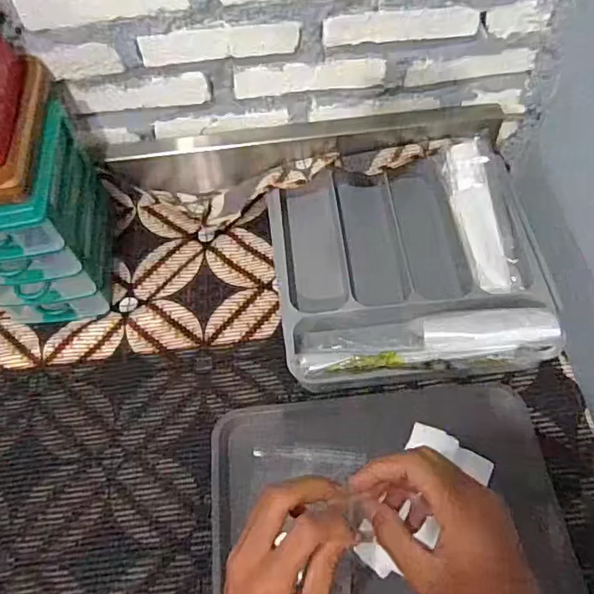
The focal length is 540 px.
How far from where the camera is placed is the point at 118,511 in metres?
0.597

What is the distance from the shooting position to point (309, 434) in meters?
0.628

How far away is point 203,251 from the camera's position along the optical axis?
0.769m

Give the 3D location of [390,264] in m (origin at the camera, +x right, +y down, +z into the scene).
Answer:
(0.127, -0.043, 0.731)

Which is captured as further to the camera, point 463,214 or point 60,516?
point 463,214

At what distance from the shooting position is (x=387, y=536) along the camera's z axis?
319 mm

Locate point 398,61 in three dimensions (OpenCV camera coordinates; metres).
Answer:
(0.132, -0.306, 0.703)

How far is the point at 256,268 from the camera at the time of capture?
75.5 cm

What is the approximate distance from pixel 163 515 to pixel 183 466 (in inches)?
2.17

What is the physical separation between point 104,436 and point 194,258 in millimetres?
265

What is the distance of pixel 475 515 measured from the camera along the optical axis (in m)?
0.296

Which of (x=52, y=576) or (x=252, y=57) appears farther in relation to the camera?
(x=252, y=57)

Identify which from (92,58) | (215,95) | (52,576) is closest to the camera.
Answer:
(52,576)

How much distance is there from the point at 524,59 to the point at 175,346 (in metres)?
0.590

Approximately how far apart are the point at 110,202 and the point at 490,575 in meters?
0.702

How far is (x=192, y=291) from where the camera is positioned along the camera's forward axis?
742 mm

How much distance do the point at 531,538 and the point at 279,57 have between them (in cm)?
62.4

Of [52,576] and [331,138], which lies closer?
[52,576]

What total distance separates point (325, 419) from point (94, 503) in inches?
10.88

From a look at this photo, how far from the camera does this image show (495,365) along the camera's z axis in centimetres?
59.6

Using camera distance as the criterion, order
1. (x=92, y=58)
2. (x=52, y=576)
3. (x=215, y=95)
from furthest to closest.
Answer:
(x=215, y=95) → (x=92, y=58) → (x=52, y=576)

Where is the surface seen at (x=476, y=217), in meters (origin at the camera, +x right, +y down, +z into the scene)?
(0.235, -0.104, 0.707)

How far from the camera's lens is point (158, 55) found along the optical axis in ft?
2.168
